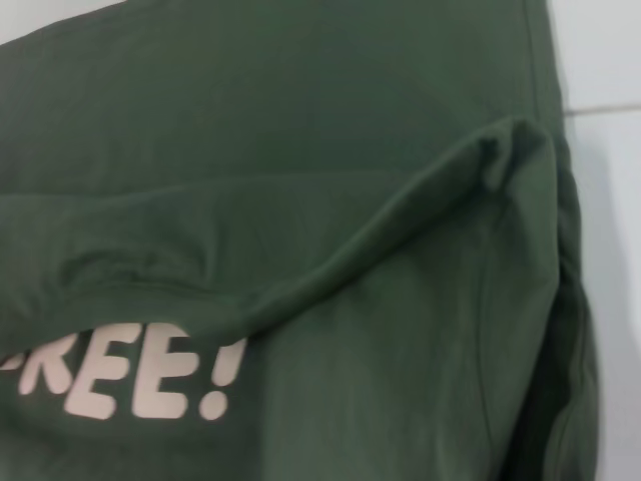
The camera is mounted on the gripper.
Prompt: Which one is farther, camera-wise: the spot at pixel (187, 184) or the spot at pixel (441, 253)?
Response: spot at pixel (187, 184)

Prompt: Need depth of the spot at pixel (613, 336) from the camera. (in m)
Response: 0.242

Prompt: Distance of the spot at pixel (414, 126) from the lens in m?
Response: 0.334

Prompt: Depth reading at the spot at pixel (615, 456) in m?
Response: 0.218

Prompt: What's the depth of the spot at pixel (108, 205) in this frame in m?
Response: 0.371

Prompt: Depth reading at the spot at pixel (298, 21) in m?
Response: 0.428

